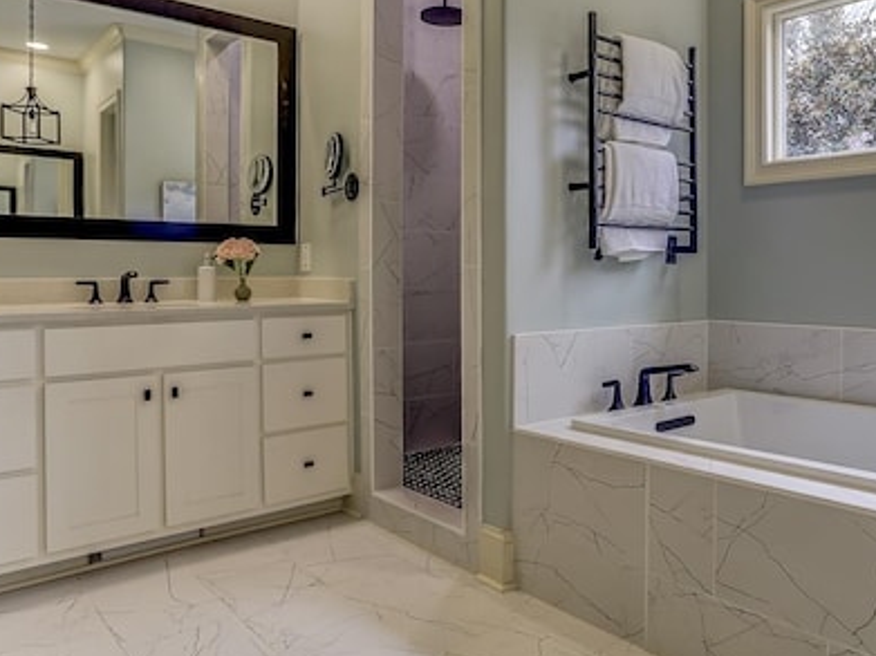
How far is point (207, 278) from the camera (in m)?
2.949
